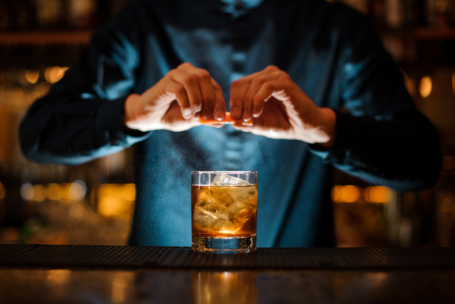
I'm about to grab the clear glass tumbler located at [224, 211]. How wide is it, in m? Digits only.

0.078

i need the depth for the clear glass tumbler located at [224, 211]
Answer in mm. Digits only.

711

